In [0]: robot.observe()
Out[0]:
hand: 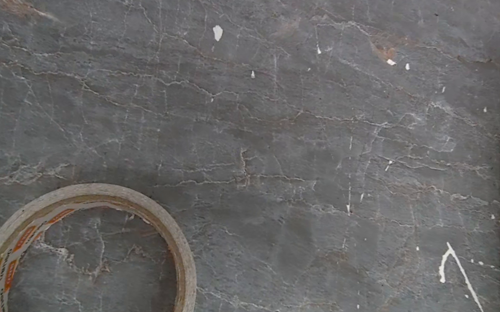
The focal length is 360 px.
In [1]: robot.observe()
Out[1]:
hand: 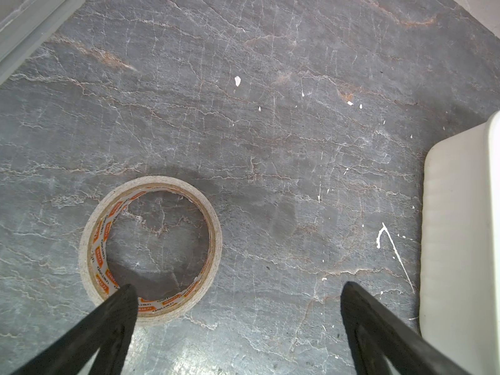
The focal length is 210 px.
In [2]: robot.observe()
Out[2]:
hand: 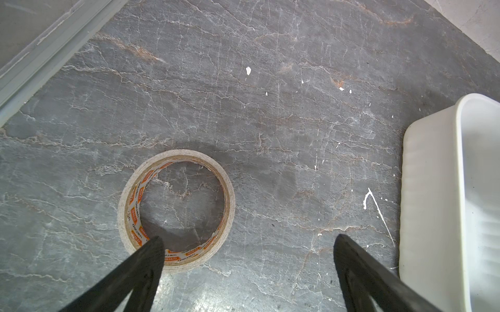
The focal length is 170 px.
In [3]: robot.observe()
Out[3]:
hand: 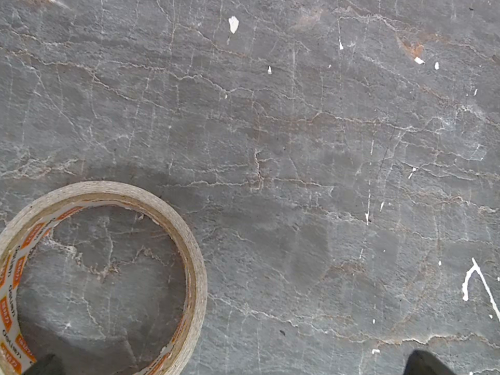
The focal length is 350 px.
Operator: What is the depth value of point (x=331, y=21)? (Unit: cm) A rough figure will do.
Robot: The distance between the lens and point (x=331, y=21) is 23 cm.
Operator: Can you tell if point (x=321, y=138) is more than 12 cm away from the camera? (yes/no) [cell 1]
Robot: Yes
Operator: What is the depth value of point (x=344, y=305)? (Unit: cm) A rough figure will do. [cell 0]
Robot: The camera is separated from point (x=344, y=305) by 21 cm.
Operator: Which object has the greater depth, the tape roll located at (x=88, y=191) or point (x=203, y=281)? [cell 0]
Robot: Of the tape roll located at (x=88, y=191) and point (x=203, y=281), the more distant from the viewpoint is point (x=203, y=281).
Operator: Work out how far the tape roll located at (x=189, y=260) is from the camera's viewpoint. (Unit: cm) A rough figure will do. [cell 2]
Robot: The image puts the tape roll located at (x=189, y=260) at a depth of 14 cm.
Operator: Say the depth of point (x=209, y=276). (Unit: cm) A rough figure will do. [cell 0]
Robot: Point (x=209, y=276) lies at roughly 19 cm from the camera.
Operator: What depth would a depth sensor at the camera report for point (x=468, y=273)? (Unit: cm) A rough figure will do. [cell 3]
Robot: The image puts point (x=468, y=273) at a depth of 22 cm.
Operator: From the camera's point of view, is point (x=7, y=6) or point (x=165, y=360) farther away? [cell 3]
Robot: Of point (x=165, y=360) and point (x=7, y=6), the more remote from the camera is point (x=7, y=6).
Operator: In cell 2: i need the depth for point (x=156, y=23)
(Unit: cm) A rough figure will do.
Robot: The range from the camera to point (x=156, y=23) is 20 cm.
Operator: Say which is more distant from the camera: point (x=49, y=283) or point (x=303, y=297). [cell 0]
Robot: Of point (x=49, y=283) and point (x=303, y=297), the one with the larger depth is point (x=303, y=297).
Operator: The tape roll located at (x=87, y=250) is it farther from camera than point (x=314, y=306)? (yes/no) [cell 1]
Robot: No
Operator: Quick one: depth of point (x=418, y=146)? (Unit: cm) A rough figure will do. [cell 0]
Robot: The z-distance from the camera to point (x=418, y=146) is 25 cm.
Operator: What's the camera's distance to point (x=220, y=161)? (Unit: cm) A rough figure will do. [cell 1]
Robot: Relative to the camera, point (x=220, y=161) sits at a depth of 19 cm.
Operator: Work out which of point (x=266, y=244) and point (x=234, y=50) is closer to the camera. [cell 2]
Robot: Of point (x=266, y=244) and point (x=234, y=50), the lower depth value goes to point (x=266, y=244).
